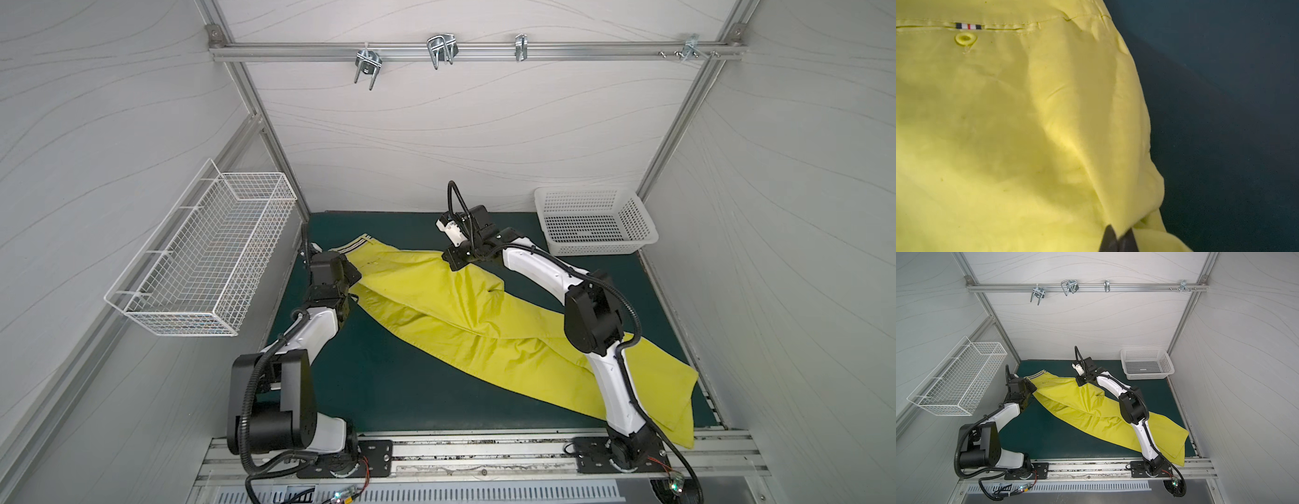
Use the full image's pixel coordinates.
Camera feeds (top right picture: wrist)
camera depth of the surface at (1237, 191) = 19 centimetres
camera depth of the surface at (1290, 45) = 21 centimetres
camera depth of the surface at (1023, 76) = 17 centimetres
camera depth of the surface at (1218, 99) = 21 centimetres
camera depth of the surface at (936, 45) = 17 centimetres
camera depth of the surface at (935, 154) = 13 centimetres
